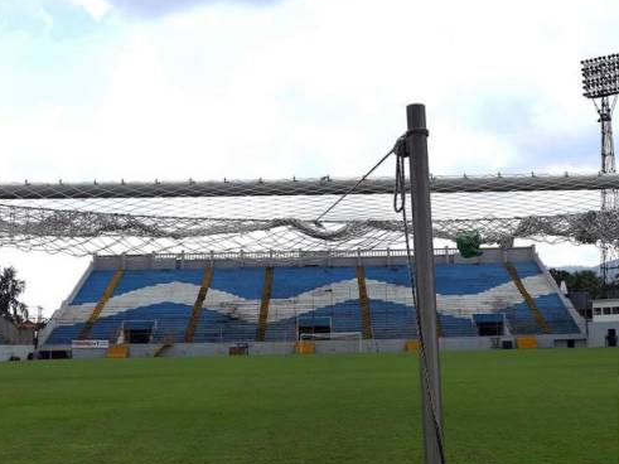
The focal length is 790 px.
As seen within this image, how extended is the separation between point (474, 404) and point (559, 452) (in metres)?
5.58

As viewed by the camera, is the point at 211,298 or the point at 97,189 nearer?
the point at 97,189

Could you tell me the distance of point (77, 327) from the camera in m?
56.4

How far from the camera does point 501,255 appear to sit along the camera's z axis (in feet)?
205

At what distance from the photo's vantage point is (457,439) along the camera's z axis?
9.49m

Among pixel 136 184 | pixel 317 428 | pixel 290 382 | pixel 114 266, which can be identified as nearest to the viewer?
pixel 136 184

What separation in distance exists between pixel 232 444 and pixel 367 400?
579 centimetres

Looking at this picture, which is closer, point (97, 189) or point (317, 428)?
point (97, 189)

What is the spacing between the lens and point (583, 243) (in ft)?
22.2

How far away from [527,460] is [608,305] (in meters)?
53.8

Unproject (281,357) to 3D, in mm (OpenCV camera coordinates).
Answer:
(-1528, 7042, 44162)

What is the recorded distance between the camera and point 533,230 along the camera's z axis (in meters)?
6.74

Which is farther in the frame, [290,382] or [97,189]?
[290,382]

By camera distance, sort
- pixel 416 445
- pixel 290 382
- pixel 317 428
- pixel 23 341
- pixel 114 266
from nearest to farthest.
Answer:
pixel 416 445, pixel 317 428, pixel 290 382, pixel 23 341, pixel 114 266

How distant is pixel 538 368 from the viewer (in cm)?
2523

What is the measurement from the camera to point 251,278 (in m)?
62.5

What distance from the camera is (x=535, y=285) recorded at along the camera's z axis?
2367 inches

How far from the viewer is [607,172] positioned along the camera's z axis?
5684mm

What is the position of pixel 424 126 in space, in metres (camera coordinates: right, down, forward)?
(0.45, -0.41, 3.06)

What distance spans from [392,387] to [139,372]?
47.0ft

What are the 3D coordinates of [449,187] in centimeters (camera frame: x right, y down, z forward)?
(101, -32, 564)

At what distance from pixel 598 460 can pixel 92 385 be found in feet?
55.9

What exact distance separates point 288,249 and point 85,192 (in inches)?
73.9
